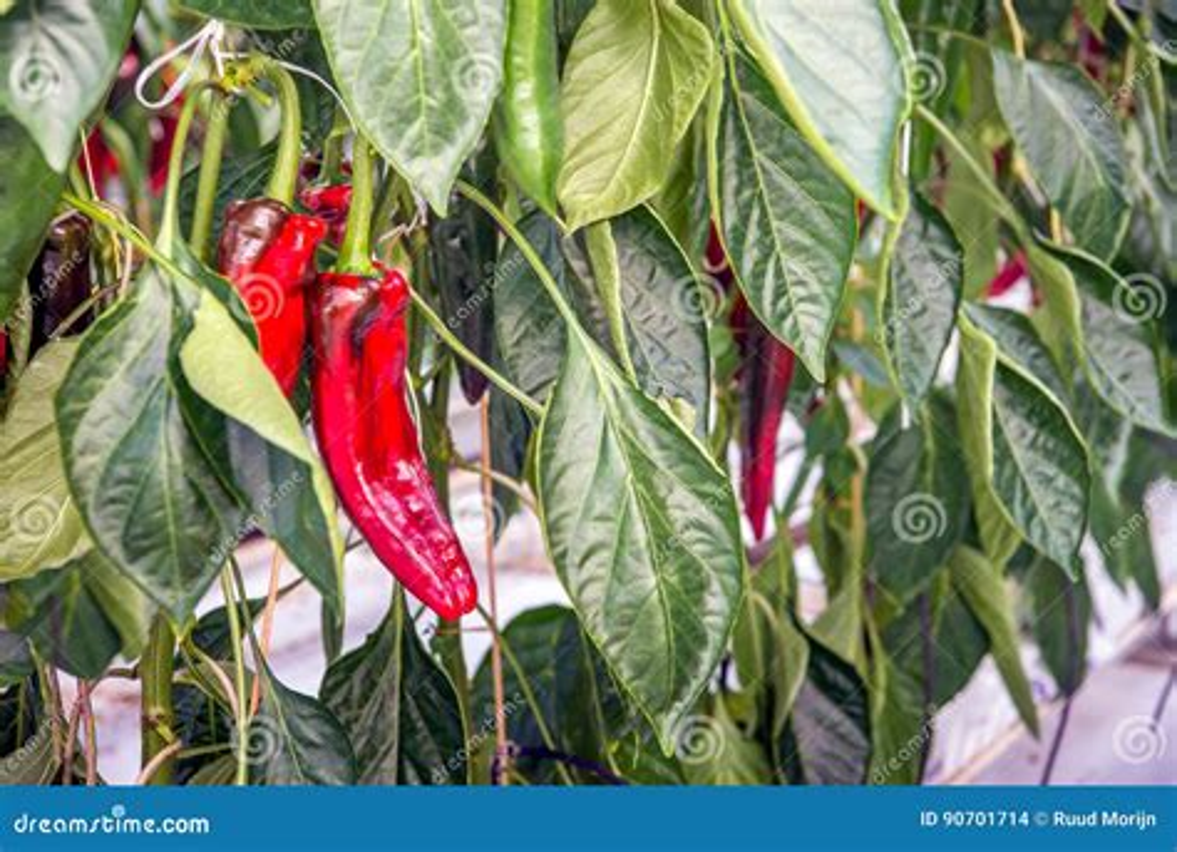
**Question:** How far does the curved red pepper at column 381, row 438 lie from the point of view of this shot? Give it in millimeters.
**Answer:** About 1302 mm.

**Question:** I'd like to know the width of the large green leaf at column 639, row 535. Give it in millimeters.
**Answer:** About 82 mm.

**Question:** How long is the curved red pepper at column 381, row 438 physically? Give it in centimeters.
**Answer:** About 16.6 cm.

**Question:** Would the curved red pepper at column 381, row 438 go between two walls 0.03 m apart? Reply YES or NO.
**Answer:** NO.

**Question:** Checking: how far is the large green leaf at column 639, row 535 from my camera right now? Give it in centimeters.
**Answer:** About 121.2 cm.

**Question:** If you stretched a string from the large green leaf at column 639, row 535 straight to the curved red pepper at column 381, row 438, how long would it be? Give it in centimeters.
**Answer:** About 15.6 cm.

